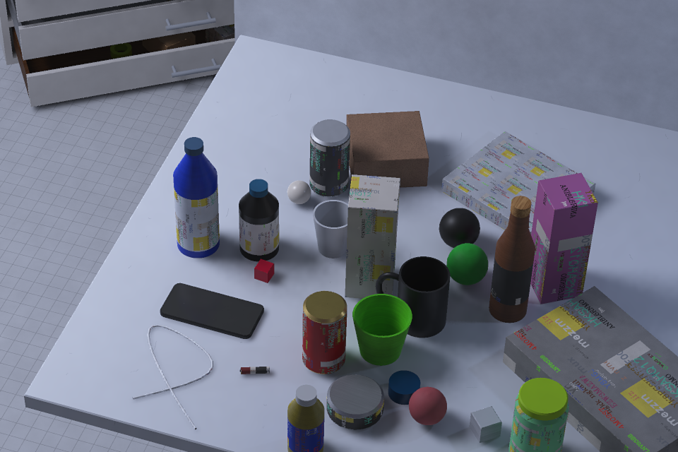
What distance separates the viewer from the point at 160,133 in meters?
4.08

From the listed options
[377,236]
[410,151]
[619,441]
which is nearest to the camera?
[619,441]

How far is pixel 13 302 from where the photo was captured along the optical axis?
3.69 meters

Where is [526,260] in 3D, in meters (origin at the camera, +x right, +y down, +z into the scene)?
(0.285, 0.053, 2.703)

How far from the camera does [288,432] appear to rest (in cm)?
256.6

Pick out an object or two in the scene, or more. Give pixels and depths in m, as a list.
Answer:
- box (562,236): 2.726 m
- can (324,332): 2.637 m

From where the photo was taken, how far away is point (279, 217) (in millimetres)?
2953

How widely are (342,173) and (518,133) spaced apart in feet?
1.16

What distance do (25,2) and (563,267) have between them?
1669 mm

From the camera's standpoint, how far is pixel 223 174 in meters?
3.03

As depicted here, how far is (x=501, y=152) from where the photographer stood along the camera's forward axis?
9.965 ft

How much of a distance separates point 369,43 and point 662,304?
0.75 m

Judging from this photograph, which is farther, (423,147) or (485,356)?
(423,147)

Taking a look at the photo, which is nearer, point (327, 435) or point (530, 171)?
point (327, 435)

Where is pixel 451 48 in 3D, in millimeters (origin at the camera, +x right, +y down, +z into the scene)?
(200, -316, 3168)

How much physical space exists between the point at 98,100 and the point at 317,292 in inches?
64.41

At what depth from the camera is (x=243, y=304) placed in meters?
2.80

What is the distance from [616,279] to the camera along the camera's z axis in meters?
2.87
